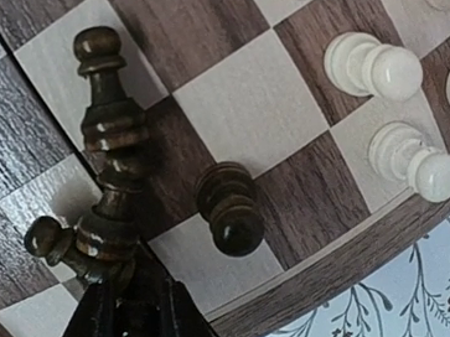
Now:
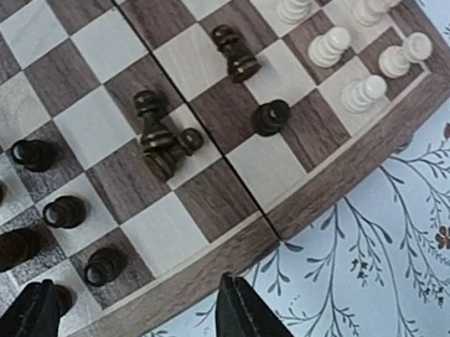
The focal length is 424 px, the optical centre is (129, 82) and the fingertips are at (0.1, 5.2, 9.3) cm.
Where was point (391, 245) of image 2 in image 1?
[389, 312]
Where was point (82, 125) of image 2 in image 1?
out of view
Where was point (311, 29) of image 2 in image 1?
[337, 11]
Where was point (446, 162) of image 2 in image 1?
out of view
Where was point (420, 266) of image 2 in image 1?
[419, 332]
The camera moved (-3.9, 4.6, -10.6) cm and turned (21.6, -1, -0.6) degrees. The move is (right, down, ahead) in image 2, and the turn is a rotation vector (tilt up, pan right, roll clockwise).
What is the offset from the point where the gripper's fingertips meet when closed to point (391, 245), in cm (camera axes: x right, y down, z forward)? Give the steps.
In image 1: (389, 312)
Lens distortion: too large to triangulate
Estimated depth ≈ 19.3 cm
Right of the camera ≈ 14.6 cm
Down from the camera ≈ 9.1 cm
From the fingertips = (right, down, depth) − fingertips = (14.6, 9.1, 19.3) − (0.1, 5.2, 9.3) = (14.5, 3.9, 10.0) cm
Would closing now pinch that exact spot? no
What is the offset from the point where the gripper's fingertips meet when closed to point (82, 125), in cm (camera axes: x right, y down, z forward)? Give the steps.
In image 1: out of view, so can't triangulate
Estimated depth ≈ 20.2 cm
Right of the camera = (x − centre x) × depth ÷ focal length = (82 − 129) × 20.2 ÷ 424 = -2.2 cm
Down from the camera = (y − centre y) × depth ÷ focal length = (125 − 82) × 20.2 ÷ 424 = 2.0 cm
From the fingertips = (right, down, depth) − fingertips = (-2.2, 2.0, 20.2) − (0.1, 5.2, 9.3) = (-2.3, -3.2, 10.9) cm
Would closing now pinch that exact spot? no
